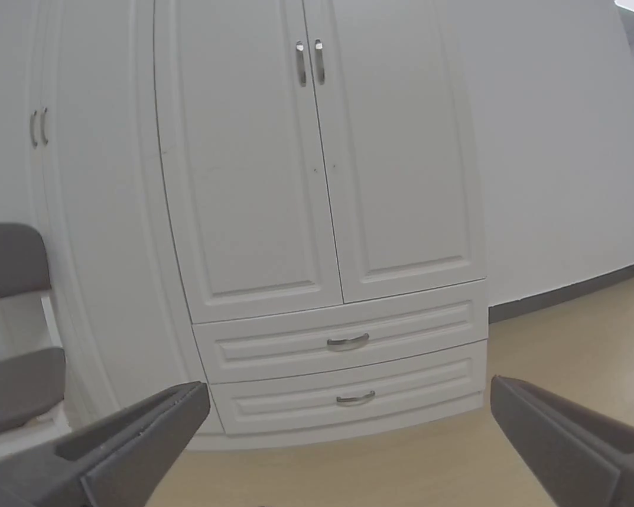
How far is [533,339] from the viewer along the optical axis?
113.4 cm

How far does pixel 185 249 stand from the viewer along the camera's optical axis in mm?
741

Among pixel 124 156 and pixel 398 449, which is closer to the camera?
pixel 124 156

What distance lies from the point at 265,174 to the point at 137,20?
1.864ft

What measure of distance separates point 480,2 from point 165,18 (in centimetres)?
139.2

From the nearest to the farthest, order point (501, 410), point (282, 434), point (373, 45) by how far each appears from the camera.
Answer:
point (501, 410), point (373, 45), point (282, 434)

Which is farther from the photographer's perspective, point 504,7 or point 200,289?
point 504,7

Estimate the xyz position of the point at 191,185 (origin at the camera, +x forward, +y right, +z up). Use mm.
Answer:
(711, -308, 162)

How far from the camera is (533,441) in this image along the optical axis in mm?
63

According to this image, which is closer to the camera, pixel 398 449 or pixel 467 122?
pixel 467 122

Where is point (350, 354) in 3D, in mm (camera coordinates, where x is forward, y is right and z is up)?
(793, 87, -269)

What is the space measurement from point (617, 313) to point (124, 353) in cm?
204.5

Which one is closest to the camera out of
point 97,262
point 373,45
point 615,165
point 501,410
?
point 501,410

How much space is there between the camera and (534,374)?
91.8 centimetres

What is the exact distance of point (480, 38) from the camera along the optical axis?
1.102 m

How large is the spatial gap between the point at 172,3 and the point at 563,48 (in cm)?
178.4

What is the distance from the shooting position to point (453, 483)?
2.029 ft

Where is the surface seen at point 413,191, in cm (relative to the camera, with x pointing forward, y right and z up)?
(71.8, 23.6, 15.0)

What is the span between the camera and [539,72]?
1.122 meters

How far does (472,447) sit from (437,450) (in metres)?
0.099

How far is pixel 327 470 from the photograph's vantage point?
0.753m

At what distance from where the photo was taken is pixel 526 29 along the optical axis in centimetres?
107.8

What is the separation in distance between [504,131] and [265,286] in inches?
49.28
